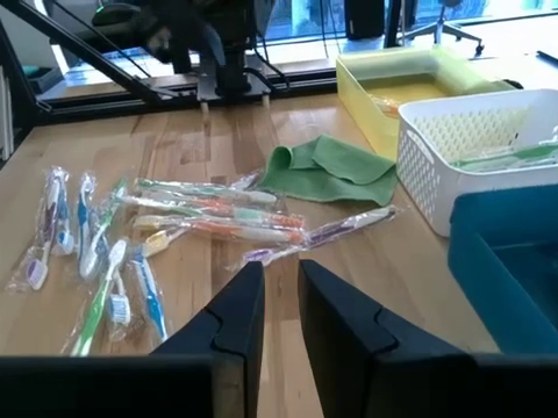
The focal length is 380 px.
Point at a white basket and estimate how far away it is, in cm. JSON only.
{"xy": [453, 127], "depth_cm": 44.1}
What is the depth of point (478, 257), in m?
0.293
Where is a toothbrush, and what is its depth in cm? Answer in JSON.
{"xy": [86, 337], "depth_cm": 31.0}
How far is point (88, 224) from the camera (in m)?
0.424
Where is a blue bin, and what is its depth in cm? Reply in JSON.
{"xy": [520, 226], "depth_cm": 34.6}
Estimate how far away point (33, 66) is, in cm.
307.1
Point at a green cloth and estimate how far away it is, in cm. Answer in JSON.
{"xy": [324, 170], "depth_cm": 47.4}
